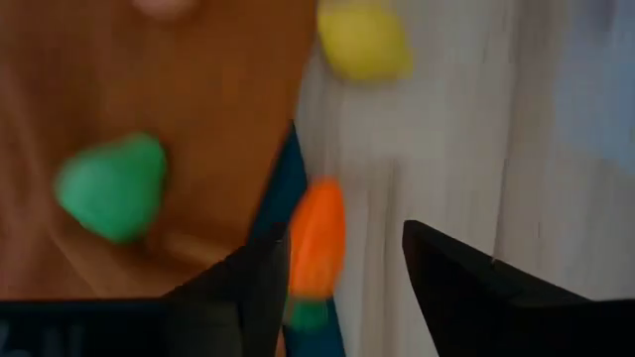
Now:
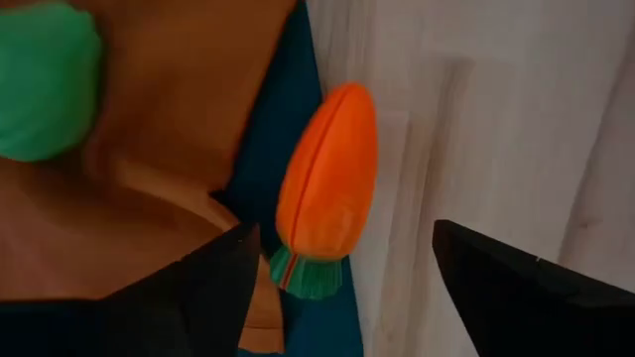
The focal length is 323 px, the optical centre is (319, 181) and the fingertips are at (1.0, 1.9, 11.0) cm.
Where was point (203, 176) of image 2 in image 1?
[228, 243]
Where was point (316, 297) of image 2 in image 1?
[309, 328]
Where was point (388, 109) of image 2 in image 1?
[353, 189]
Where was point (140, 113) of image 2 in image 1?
[189, 204]
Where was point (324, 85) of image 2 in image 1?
[309, 175]
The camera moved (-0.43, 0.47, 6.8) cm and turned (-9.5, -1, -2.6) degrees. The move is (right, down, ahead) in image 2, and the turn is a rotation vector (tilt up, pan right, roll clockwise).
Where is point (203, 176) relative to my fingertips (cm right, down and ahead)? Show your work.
In image 1: (228, 243)
Lens distortion: small
Corrected for the turn = (228, 243) rotated by (9.5, 1, 2.6) degrees = (234, 185)
Shift in x = 234 − 203 = 31 px
Pixels from centre = 234 − 319 = -85 px
Depth = (focal length × move right − pixels from centre × move ahead) ÷ shift = (323 × (-0.43) − (-85) × 6.8) ÷ 31 = (-138.89 − (-578)) ÷ 31 = 439.11 ÷ 31 = 14.2 cm
Right of the camera = (x − centre x) × depth ÷ focal length = (203 − 319) × 14.2 ÷ 323 = -5.1 cm
Down from the camera = (y − centre y) × depth ÷ focal length = (176 − 181) × 14.2 ÷ 323 = -0.2 cm
From the fingertips = (right, down, depth) − fingertips = (-5.1, -0.2, 14.2) − (1.0, 1.9, 11.0) = (-6.1, -2.1, 3.2) cm
Between the fingers? no
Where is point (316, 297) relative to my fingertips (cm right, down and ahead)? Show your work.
In image 1: (309, 328)
Lens distortion: small
Corrected for the turn = (309, 328) rotated by (9.5, 1, 2.6) degrees = (310, 267)
Shift in y = 267 − 297 = -30 px
Pixels from centre = 267 − 181 = 86 px
Depth = (focal length × move down − pixels from centre × move ahead) ÷ shift = (323 × 0.47 − 86 × 6.8) ÷ (-30) = (151.81 − 584.8) ÷ (-30) = -432.99 ÷ (-30) = 14.4 cm
Right of the camera = (x − centre x) × depth ÷ focal length = (316 − 319) × 14.4 ÷ 323 = -0.1 cm
Down from the camera = (y − centre y) × depth ÷ focal length = (297 − 181) × 14.4 ÷ 323 = 5.2 cm
From the fingertips = (right, down, depth) − fingertips = (-0.1, 5.2, 14.4) − (1.0, 1.9, 11.0) = (-1.1, 3.3, 3.4) cm
Between the fingers? no
